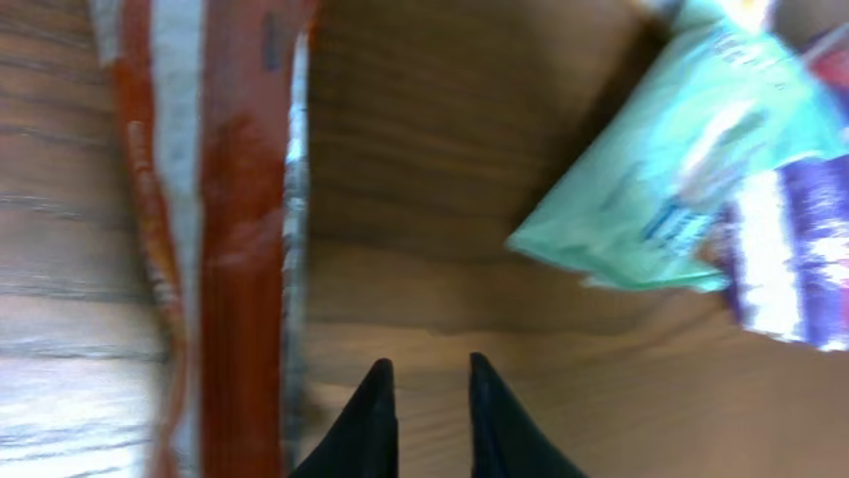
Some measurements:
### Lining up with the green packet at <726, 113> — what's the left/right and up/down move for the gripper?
0.112 m to the right and 0.047 m up to line up with the green packet at <726, 113>.

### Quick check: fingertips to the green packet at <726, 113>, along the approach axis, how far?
It's 0.091 m.

